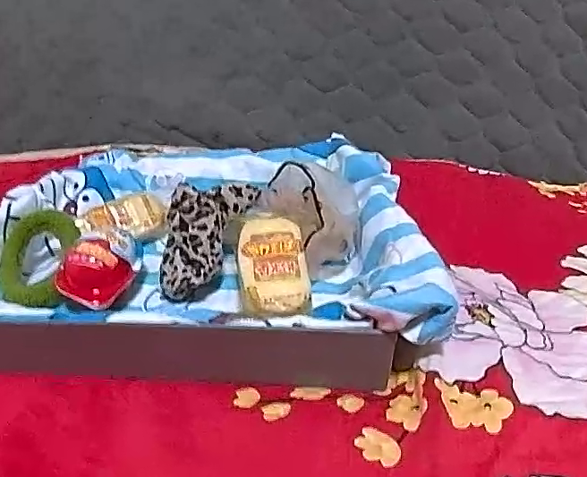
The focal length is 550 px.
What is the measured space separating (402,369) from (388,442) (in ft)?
0.186

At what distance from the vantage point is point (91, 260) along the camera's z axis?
0.332 metres

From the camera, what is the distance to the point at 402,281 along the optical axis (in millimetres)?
279

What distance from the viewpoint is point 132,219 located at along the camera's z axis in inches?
16.53

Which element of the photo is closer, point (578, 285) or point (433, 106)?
point (578, 285)

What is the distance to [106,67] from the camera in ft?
2.333

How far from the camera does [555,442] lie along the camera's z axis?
0.225 m

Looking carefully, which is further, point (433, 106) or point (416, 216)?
point (433, 106)

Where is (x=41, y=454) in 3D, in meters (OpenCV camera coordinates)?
(-0.125, 0.099, 0.234)

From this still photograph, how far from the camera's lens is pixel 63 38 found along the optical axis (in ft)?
2.296

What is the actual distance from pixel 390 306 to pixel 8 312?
0.709 ft

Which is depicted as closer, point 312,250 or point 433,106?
point 312,250

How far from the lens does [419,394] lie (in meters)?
0.263

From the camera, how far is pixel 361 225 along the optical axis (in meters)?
0.382

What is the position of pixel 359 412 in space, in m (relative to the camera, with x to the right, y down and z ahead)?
(0.033, 0.085, 0.262)

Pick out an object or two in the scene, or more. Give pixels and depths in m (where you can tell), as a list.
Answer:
- green ring (32,259)
- grey quilted headboard (387,4): 0.664 m
- blue striped cloth (387,264): 0.323 m
- leopard-print scrunchie (195,247): 0.344 m
- red packet (93,278): 0.332 m
- grey tray (154,353): 0.284 m

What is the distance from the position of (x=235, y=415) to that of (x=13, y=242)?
0.236 meters

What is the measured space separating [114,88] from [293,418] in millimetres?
605
